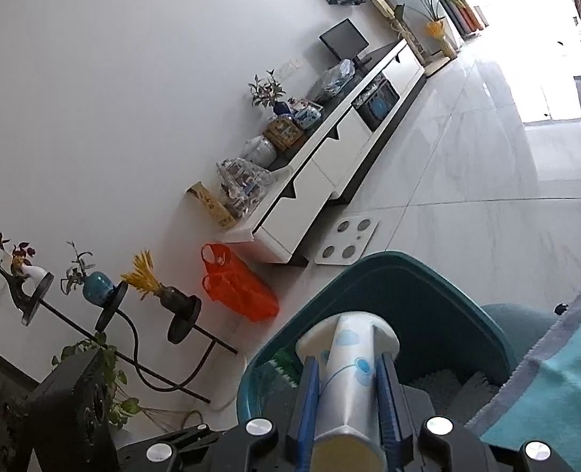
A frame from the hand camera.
In camera coordinates, the spot at (233,158) has a depth of 5.8ft.
The 3D distance between the spot at (275,11) and the spot at (504,427) comes to 8.2ft.
As far as I can tell, the spot at (365,167) is 6.0ft from the camera.
